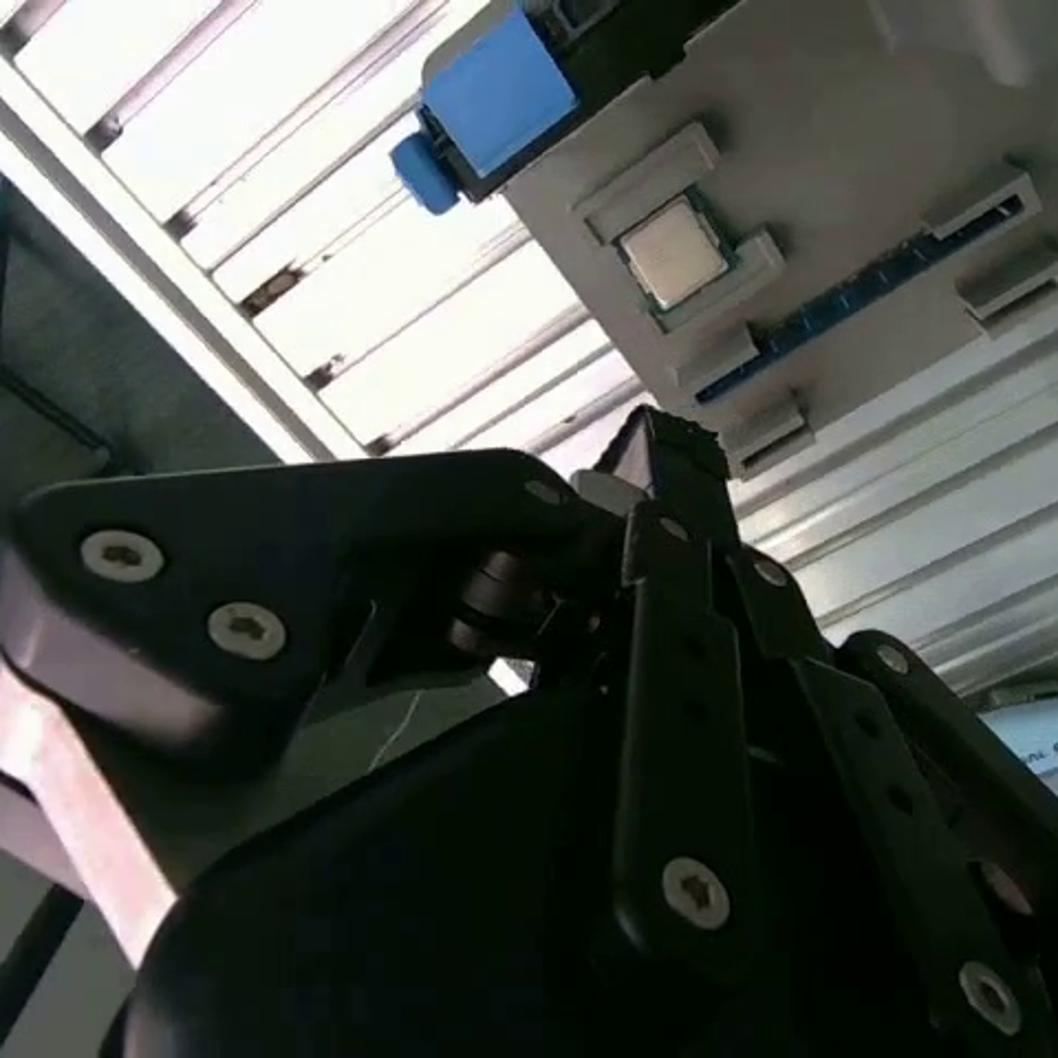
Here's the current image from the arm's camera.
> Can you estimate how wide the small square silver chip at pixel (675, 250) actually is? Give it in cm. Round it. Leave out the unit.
3
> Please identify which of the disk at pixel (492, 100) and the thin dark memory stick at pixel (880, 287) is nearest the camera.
disk
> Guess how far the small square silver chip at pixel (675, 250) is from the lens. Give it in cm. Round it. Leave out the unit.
33
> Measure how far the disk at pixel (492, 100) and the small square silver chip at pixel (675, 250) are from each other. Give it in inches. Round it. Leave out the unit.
6
